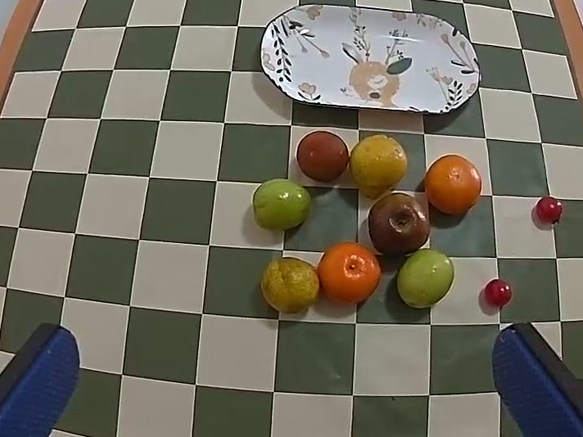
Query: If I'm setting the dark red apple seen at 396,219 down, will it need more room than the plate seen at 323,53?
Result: No.
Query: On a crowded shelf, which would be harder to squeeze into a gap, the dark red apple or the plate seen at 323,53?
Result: The plate.
